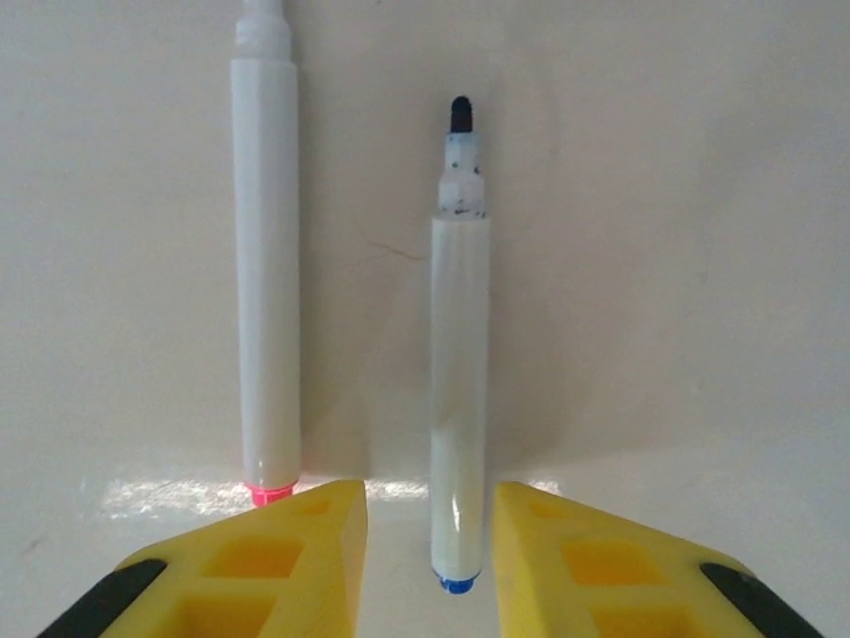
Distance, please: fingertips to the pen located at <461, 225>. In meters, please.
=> approx 0.050 metres
